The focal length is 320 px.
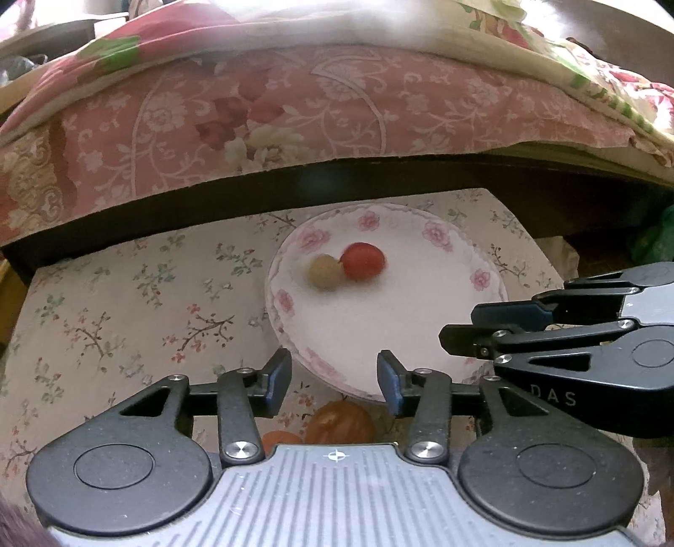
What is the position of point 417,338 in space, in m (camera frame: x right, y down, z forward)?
(0.062, 0.041, 0.231)

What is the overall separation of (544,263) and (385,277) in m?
0.19

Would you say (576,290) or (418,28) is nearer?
(576,290)

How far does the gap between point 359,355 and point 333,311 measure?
0.136 feet

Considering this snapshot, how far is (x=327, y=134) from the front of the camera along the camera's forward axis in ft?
0.90

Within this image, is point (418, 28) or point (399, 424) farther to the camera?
point (418, 28)

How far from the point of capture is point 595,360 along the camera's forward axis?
0.252ft

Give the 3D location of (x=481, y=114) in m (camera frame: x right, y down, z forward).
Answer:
(0.163, -0.189, 0.287)

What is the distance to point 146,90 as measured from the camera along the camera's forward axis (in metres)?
0.21

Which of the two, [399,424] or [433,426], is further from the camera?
[399,424]

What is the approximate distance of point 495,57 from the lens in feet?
0.85

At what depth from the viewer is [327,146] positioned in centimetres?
28.0

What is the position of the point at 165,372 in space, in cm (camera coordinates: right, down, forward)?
(-12.8, 6.6, 20.5)

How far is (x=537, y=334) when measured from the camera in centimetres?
11.5

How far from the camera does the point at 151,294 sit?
249mm

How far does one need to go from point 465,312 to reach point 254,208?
0.22m

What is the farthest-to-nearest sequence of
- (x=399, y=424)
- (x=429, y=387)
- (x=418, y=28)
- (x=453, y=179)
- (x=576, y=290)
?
(x=453, y=179) > (x=418, y=28) > (x=399, y=424) > (x=576, y=290) > (x=429, y=387)

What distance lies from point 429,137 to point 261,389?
11.71 inches

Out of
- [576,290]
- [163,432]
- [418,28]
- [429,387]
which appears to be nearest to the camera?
[163,432]

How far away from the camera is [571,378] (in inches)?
3.04

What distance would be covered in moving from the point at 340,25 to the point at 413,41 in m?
0.08

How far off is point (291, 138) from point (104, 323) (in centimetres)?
24.1

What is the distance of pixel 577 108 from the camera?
1.012 ft
